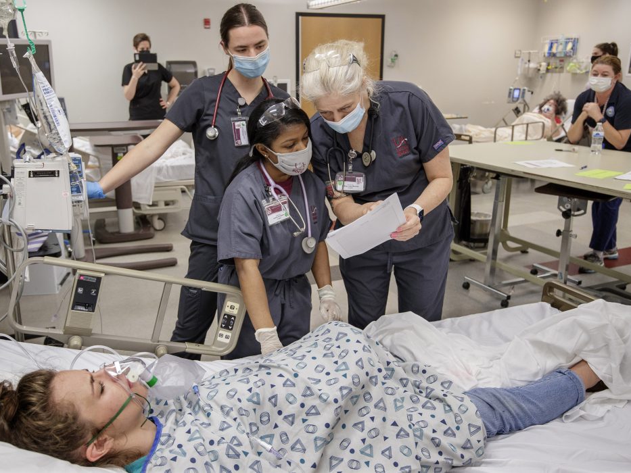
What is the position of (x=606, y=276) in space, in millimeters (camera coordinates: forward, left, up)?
(3769, -1951, -266)

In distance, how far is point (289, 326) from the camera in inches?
73.4

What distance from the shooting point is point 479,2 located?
8.09 m

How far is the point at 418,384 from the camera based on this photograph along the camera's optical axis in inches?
63.9

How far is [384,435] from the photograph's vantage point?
56.3 inches

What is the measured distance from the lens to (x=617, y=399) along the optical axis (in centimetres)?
170

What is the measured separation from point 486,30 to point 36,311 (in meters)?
7.43

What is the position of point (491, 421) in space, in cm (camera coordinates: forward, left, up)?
(156, -49, -52)

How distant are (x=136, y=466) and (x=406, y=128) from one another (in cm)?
131

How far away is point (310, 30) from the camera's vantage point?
725cm

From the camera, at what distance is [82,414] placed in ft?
4.26

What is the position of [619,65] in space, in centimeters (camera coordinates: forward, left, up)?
(366, -198, 111)

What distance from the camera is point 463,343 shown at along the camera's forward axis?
194 centimetres

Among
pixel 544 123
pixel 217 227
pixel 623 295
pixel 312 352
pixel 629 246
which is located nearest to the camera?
pixel 312 352

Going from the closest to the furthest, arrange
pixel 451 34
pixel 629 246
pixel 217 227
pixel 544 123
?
1. pixel 217 227
2. pixel 629 246
3. pixel 544 123
4. pixel 451 34

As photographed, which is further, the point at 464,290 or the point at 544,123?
the point at 544,123

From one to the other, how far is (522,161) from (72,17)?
16.9 ft

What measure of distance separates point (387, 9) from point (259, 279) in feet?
22.2

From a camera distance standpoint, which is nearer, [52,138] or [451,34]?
[52,138]

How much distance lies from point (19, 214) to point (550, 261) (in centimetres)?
362

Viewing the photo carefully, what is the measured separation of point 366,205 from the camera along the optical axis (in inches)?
74.8

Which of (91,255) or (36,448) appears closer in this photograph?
(36,448)

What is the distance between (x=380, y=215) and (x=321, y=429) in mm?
633
